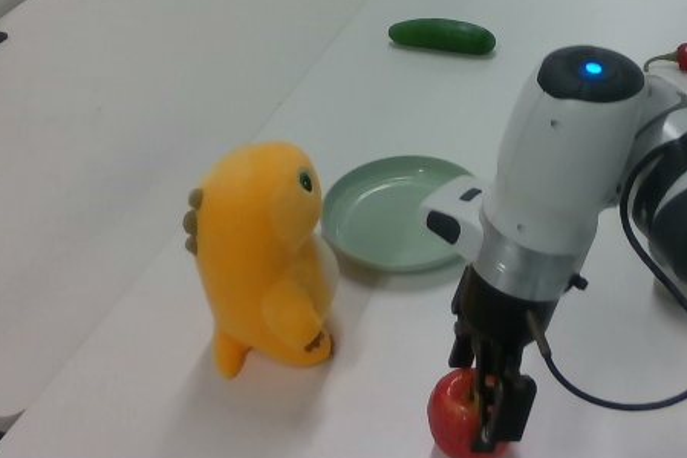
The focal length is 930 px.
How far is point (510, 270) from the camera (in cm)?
67.1
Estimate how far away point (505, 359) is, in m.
0.724
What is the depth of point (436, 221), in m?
0.711
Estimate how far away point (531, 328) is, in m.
0.710
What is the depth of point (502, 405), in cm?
70.6
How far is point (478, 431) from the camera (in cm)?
75.3
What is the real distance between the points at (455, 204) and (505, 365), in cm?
13.3
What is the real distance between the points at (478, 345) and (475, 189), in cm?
12.6
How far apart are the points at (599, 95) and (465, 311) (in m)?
0.220
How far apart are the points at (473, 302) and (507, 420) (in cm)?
9.3
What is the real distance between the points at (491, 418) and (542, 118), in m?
0.252
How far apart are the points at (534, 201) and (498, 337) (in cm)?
13.5
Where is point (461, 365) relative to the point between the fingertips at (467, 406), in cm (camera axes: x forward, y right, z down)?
3.4, -0.3, -2.8
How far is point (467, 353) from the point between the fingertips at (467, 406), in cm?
4.8
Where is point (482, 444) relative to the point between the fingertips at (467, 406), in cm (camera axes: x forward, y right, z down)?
-5.9, 0.9, 1.4
